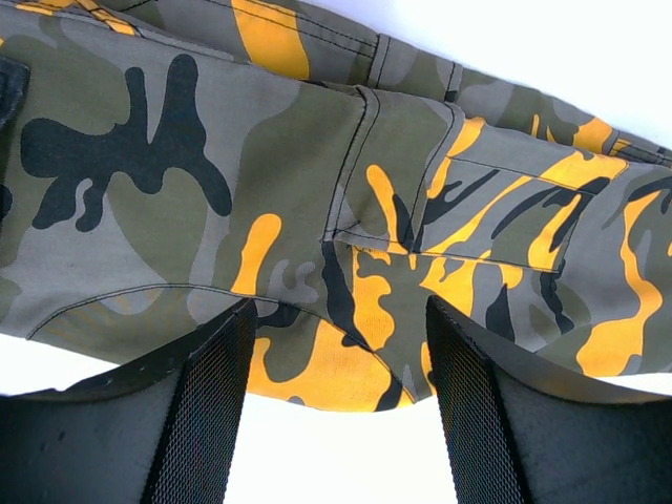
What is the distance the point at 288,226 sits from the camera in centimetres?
26.1

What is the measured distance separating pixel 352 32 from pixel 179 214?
15.5 cm

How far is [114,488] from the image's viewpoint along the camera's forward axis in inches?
2.50

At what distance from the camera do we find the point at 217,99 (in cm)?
21.2

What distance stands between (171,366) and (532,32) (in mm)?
324

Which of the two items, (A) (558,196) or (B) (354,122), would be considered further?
(A) (558,196)

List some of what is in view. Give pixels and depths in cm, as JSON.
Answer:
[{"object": "side pocket", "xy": [494, 210], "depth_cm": 30.5}]

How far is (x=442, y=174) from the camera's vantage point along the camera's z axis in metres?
0.273

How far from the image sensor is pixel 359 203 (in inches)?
10.36

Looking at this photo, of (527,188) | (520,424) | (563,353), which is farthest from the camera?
(563,353)

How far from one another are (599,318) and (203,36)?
371 mm

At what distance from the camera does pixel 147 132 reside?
8.84 inches

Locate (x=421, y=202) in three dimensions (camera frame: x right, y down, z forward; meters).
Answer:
(0.052, -0.034, 0.270)

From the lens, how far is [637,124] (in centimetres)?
33.5

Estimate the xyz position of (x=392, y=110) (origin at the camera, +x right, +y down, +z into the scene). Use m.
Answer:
(0.028, -0.078, 0.225)

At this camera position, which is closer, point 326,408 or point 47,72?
point 47,72

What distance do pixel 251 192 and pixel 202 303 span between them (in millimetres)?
79

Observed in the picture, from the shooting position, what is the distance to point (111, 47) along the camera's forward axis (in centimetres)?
18.9
